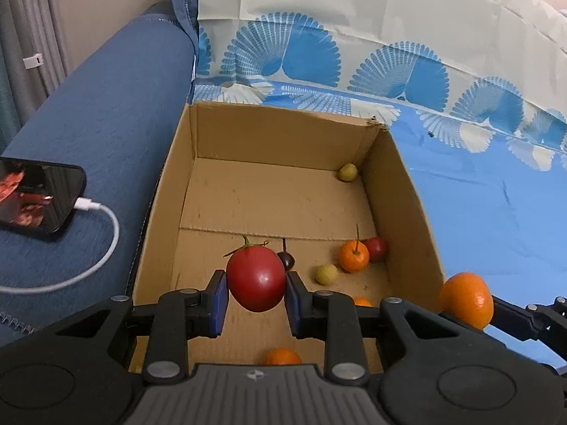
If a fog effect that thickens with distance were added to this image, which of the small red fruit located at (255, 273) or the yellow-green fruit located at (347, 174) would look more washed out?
The yellow-green fruit
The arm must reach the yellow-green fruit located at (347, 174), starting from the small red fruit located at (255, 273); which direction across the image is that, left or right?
Right
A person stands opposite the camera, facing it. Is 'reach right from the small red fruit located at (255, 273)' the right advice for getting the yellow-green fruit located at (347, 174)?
No
